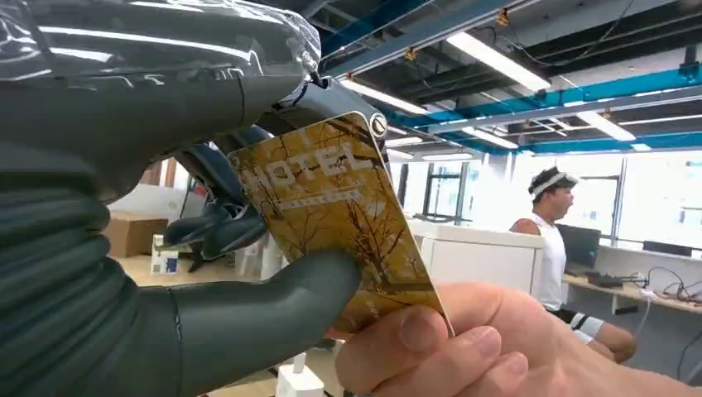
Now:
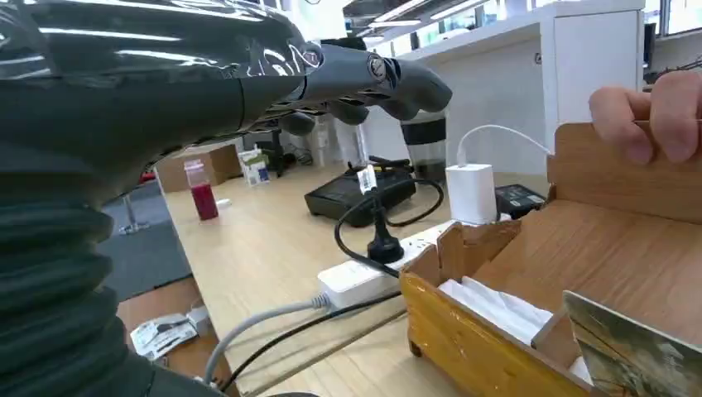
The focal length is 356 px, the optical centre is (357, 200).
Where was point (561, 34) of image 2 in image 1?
[439, 258]
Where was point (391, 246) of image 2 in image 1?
out of view
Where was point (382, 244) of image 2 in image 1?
out of view
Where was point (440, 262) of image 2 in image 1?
out of view
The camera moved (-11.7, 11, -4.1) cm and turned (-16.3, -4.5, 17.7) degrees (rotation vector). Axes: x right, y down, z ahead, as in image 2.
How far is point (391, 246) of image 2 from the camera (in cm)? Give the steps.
In image 1: out of view, so can't triangulate
Depth: about 35.4 cm
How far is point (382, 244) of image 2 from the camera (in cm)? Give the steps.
In image 1: out of view, so can't triangulate
Depth: about 35.6 cm
